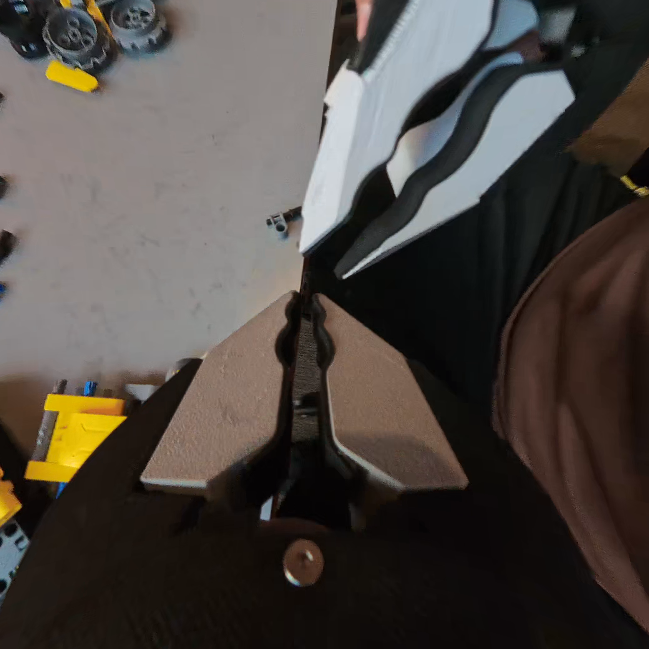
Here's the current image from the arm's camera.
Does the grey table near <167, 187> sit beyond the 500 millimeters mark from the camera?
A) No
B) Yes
A)
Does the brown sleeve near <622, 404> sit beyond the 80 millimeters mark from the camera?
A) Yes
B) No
A)
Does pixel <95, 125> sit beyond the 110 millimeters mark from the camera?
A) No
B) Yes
B)
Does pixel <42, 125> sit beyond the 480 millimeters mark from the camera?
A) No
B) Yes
A)
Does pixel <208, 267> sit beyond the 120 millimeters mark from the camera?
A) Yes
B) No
A)
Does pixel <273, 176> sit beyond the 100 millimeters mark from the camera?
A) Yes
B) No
A)
